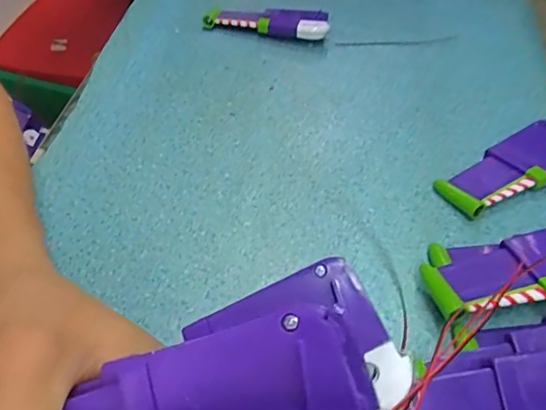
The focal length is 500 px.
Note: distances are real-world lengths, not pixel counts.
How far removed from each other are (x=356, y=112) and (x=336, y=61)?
0.264ft

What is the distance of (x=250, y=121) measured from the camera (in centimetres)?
40.1

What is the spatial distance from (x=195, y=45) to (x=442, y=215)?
11.03 inches

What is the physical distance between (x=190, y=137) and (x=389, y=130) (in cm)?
15.6

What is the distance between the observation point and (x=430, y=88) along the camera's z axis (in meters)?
0.447

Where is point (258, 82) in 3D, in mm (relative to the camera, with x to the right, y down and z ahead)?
(-13, -108, 438)

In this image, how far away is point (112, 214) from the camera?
33.2 cm

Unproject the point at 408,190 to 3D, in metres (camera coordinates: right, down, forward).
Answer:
(0.095, -0.010, 0.359)

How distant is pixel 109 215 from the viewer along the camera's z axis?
33.0 cm

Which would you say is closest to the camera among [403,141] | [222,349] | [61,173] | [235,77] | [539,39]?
[222,349]

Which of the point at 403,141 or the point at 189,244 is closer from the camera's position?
the point at 189,244

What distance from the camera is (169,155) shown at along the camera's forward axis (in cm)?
37.4

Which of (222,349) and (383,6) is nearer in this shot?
(222,349)

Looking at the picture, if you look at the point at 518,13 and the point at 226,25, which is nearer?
the point at 226,25

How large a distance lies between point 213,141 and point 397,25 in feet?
0.814

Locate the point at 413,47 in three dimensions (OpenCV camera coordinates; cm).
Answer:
(13.2, -14.9, 48.1)

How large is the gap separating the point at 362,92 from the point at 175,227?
208mm

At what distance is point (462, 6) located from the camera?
0.562m

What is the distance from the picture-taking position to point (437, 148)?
15.36 inches

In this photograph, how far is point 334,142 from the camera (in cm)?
38.8

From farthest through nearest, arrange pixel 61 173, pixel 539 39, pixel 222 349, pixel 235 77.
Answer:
pixel 539 39
pixel 235 77
pixel 61 173
pixel 222 349

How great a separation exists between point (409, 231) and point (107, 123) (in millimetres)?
246

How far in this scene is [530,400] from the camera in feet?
0.767
